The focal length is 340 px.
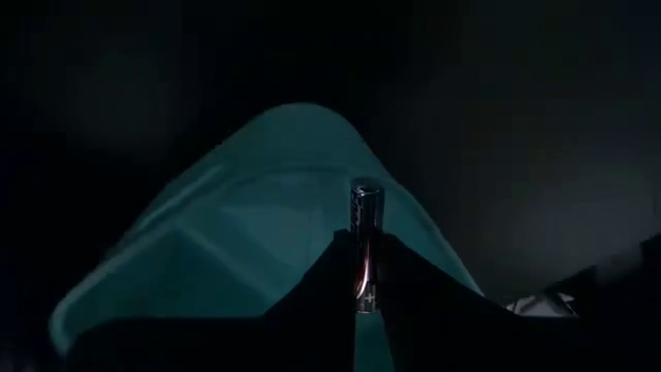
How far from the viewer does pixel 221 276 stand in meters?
0.141

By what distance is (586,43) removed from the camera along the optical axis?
0.404 feet

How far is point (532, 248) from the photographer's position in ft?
0.642

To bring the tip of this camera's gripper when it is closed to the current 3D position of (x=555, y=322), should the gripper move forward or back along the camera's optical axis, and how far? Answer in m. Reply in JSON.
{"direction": "back", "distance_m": 0.075}

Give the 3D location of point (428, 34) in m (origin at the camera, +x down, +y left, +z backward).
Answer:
(-0.053, -0.033, -0.114)

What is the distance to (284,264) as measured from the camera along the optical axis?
0.472 ft

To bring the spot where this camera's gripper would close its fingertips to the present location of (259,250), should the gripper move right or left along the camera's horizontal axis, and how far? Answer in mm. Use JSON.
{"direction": "left", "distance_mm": 41}

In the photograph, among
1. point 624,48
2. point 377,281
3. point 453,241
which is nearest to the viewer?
point 377,281

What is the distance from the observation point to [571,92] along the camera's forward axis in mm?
135

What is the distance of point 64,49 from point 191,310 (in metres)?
0.102

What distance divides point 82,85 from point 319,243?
10.2 cm

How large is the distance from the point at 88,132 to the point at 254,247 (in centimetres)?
7.3

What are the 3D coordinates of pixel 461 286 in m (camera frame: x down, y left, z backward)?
(0.020, -0.027, -0.069)

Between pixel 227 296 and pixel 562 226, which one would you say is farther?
pixel 562 226

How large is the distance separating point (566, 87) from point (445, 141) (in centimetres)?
5.1

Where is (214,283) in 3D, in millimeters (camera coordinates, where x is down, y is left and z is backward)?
(40, 50, -140)

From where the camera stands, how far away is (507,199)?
0.168 meters

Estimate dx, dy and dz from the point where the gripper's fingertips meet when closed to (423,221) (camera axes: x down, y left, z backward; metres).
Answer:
(-0.003, -0.034, -0.051)

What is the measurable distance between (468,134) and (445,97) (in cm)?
2.2

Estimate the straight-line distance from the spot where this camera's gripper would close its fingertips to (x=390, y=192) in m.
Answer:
0.043

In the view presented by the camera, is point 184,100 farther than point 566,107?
No

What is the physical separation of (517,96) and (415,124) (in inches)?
1.67

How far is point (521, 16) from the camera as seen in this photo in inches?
4.49

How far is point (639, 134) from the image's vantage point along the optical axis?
0.154 metres

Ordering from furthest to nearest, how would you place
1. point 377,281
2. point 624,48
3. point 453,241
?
1. point 453,241
2. point 624,48
3. point 377,281

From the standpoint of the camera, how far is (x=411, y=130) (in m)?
0.136

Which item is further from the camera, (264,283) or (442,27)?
(264,283)
